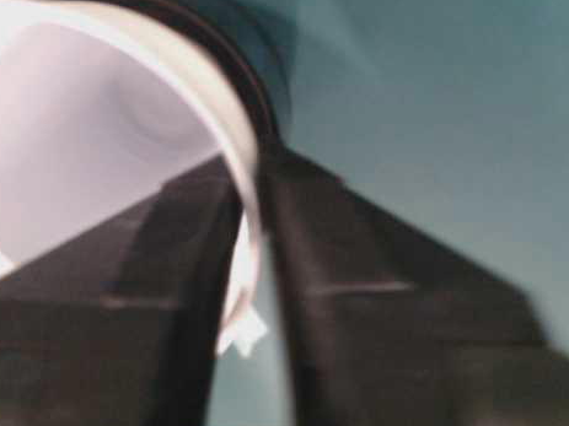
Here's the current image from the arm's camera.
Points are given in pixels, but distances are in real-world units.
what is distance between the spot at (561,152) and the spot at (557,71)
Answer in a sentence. From the spot at (561,152) to the spot at (557,71) it is 2.3 cm.
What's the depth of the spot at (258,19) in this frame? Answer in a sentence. The camera's distance to the spot at (258,19) comes out to 21.2 cm.
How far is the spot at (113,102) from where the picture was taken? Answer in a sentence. Judging by eye, the spot at (113,102) is 19.6 cm from the camera.
